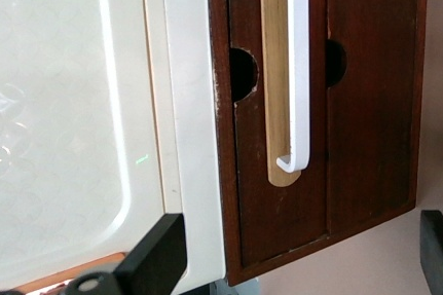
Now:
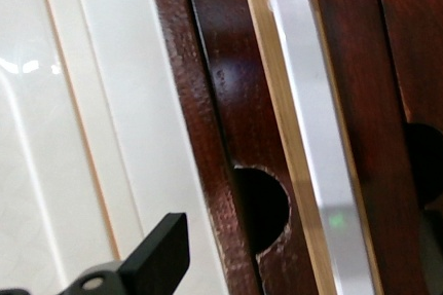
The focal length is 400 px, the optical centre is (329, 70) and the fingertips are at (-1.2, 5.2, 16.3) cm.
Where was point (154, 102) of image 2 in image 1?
out of view
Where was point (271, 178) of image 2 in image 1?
[251, 57]
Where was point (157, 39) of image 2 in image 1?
out of view
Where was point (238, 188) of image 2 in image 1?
[230, 60]
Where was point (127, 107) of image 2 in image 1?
out of view
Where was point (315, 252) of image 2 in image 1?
[269, 105]
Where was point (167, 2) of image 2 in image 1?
out of view
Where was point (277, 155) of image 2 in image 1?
[257, 44]
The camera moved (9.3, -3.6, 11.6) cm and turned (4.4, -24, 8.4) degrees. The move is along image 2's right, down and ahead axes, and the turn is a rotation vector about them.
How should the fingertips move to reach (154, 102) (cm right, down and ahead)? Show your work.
Match in image 1: out of view, so can't triangulate
Depth by eye ≈ 16.7 cm
Right of the camera = (x - centre x) · depth / focal length = (154 - 329) · 16.7 / 400 = -7.3 cm
Down from the camera = (y - centre y) · depth / focal length = (102 - 70) · 16.7 / 400 = 1.3 cm
From the fingertips = (right, down, depth) - fingertips = (-7.3, 1.3, 16.7) - (-1.2, 5.2, 16.3) = (-6.1, -3.9, 0.4) cm
Is that point where the fingertips would close? no
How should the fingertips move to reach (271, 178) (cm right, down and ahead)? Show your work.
Match in image 1: (251, 57)
Lens distortion: small
Corrected for the turn = (251, 57) rotated by (-4.4, 24, -8.4) degrees = (422, 87)
Disparity in x = 422 - 271 = 151 px
Pixels from centre = 422 - 329 = 93 px
Depth = (focal length · move right - pixels from centre · move ahead) / disparity = (400 · 9.3 - 93 · 11.6) / 151 = (3720 - 1078.8) / 151 = 2641.2 / 151 = 17.5 cm
Right of the camera = (x - centre x) · depth / focal length = (271 - 329) · 17.5 / 400 = -2.5 cm
Down from the camera = (y - centre y) · depth / focal length = (178 - 70) · 17.5 / 400 = 4.7 cm
From the fingertips = (right, down, depth) - fingertips = (-2.5, 4.7, 17.5) - (-1.2, 5.2, 16.3) = (-1.3, -0.5, 1.2) cm
Is that point where the fingertips would close? maybe
